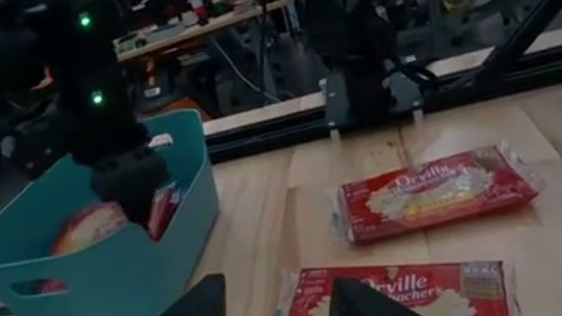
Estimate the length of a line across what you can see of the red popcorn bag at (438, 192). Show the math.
Real size ≈ 18.1 cm
Edges: (342, 215), (531, 170)
Size in the image = √((531 - 342)² + (215 - 170)²) = 194 px
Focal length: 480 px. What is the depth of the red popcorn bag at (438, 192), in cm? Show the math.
Depth = focal length × real size / size in the image = 480 × 18.1 / 194 = 44.8 cm
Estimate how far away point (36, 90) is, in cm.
36.5
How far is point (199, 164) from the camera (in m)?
0.58
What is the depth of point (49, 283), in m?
0.41
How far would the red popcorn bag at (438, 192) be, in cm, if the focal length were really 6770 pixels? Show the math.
Depth = focal length × real size / size in the image = 6770 × 18.1 / 194 = 631.6 cm
